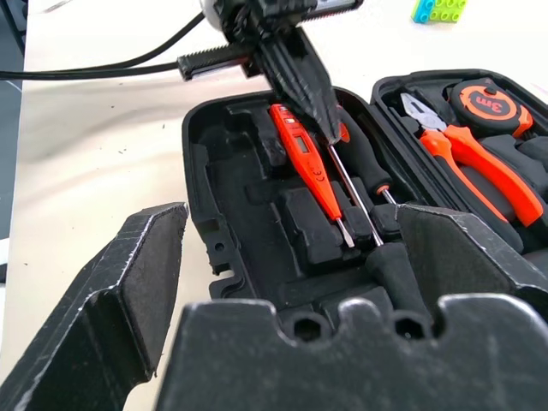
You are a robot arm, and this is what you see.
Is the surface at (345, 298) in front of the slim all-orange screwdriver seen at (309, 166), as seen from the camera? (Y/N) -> Y
